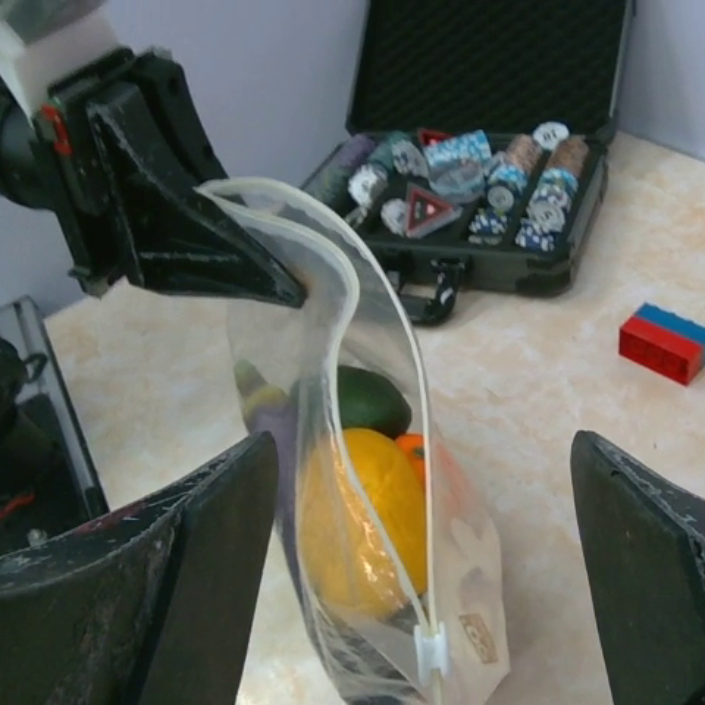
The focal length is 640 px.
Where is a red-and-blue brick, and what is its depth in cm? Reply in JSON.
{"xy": [664, 341], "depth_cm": 49.9}
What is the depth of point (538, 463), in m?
0.477
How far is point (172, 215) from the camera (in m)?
0.293
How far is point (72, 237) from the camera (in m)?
0.288
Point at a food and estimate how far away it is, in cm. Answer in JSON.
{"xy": [344, 557], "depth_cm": 26.6}
